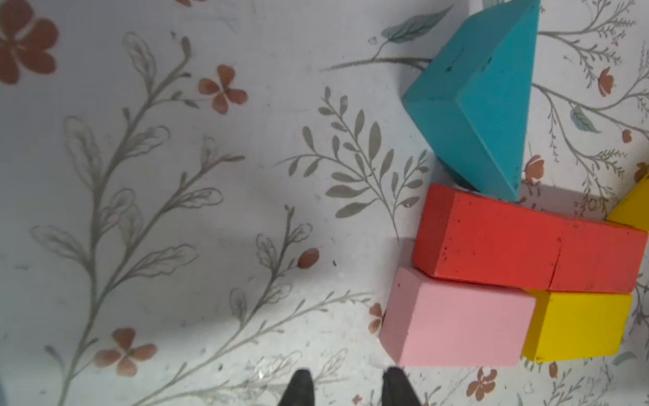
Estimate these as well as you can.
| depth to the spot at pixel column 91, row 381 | 10.6 centimeters |
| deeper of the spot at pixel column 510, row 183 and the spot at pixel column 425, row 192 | The spot at pixel column 425, row 192 |
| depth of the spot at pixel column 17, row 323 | 9.8 centimeters |
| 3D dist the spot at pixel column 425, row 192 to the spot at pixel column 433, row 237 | 1.6 centimeters |
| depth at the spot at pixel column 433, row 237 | 12.1 centimeters |
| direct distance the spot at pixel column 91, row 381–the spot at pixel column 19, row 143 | 6.4 centimeters |
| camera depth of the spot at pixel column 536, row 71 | 13.2 centimeters |
